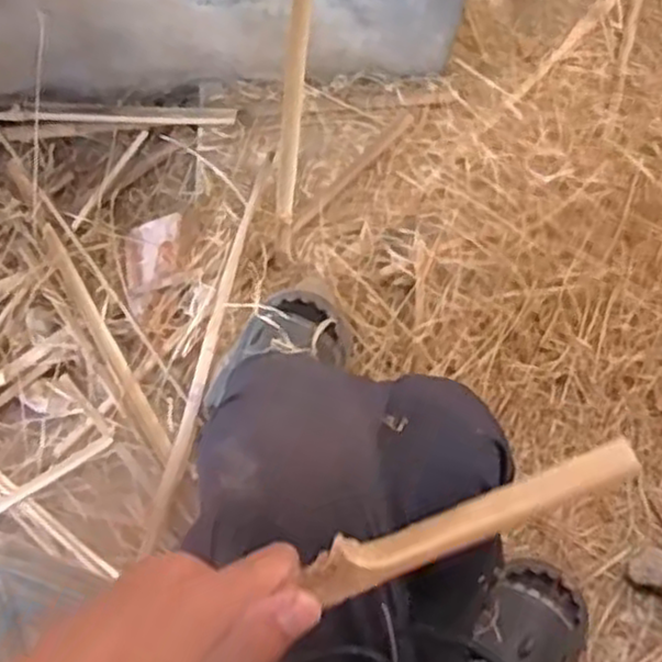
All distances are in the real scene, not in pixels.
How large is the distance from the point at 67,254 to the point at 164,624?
793 millimetres

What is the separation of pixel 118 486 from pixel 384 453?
58.7cm

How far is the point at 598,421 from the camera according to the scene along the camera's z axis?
983 mm

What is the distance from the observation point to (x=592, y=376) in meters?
0.994

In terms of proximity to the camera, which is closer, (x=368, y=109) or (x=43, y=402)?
(x=43, y=402)

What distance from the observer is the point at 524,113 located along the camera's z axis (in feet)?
3.629

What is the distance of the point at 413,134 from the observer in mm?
1096

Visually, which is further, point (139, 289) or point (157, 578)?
point (139, 289)

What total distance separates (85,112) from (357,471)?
2.879ft

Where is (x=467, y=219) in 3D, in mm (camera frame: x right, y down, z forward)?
(181, -150, 1045)

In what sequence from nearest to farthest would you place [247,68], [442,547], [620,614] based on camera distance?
[442,547]
[620,614]
[247,68]

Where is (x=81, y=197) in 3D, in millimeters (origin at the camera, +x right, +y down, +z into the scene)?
(-365, -196, 1116)

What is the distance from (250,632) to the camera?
1.083 ft

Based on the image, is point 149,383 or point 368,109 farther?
point 368,109

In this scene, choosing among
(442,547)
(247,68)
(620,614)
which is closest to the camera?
(442,547)

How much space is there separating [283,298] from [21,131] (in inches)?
18.99

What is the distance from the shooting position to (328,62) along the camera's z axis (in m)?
1.098

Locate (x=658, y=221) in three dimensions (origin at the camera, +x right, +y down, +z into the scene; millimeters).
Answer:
(433, -147, 1056)

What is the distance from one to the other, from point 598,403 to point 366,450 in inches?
23.56

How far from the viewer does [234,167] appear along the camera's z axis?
43.24 inches

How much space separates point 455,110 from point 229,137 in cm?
32.7

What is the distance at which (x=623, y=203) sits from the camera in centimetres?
105.4

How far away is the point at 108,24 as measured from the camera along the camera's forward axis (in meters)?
1.013
